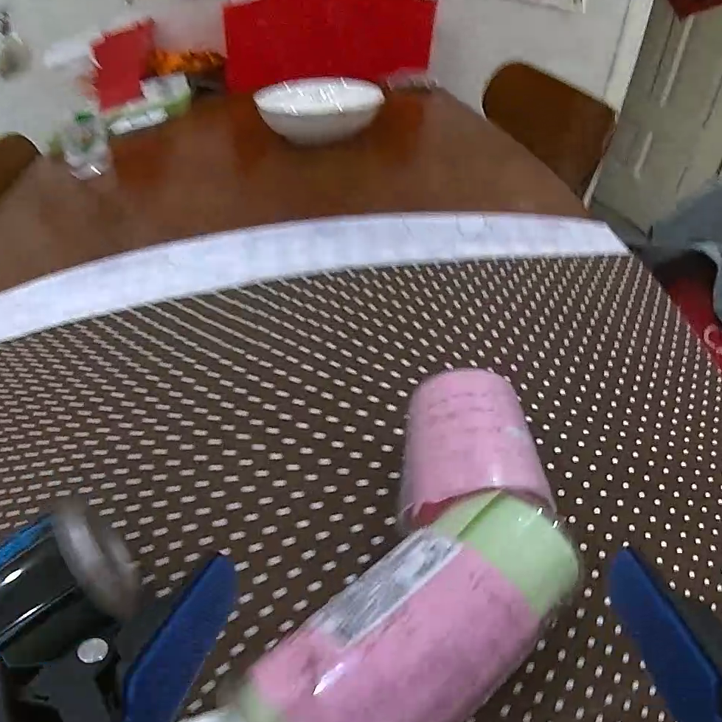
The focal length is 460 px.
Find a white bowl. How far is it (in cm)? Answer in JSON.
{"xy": [312, 112], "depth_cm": 42.8}
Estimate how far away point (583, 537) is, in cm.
22.8
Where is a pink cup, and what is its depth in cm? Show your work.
Location: (467, 438)
Opposite edges: (405, 453), (532, 436)
Span in the image = √((532 − 405)² + (453 − 436)²) = 128 px
Physical span ≈ 5.6 cm
Distance = focal length × physical span ÷ span in the image = 460 × 5.6 ÷ 128 = 20.1 cm
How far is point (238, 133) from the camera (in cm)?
50.3
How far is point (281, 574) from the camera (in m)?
0.201
